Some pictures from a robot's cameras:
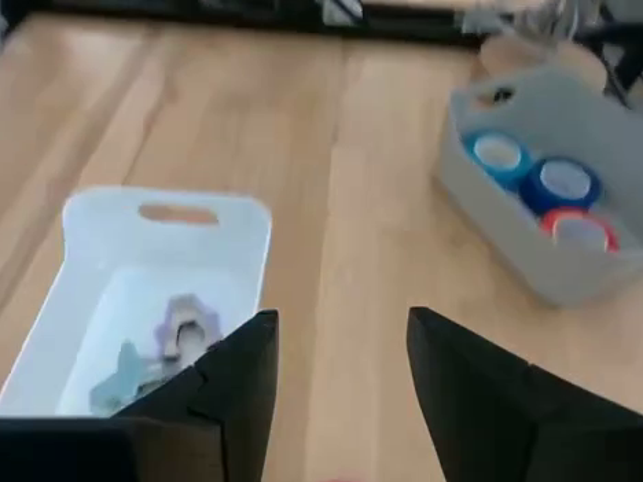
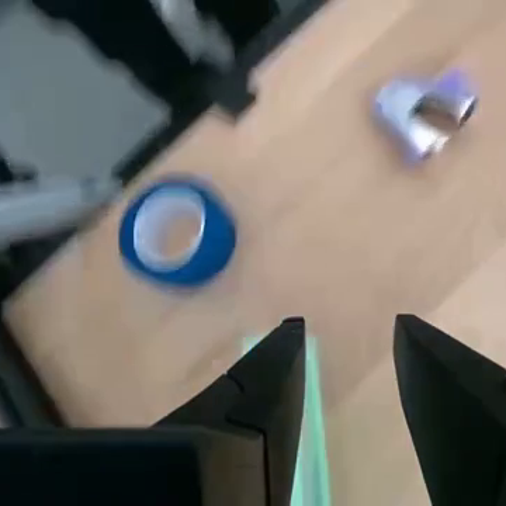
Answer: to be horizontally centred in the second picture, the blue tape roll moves right.
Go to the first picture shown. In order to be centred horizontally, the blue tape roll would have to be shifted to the left.
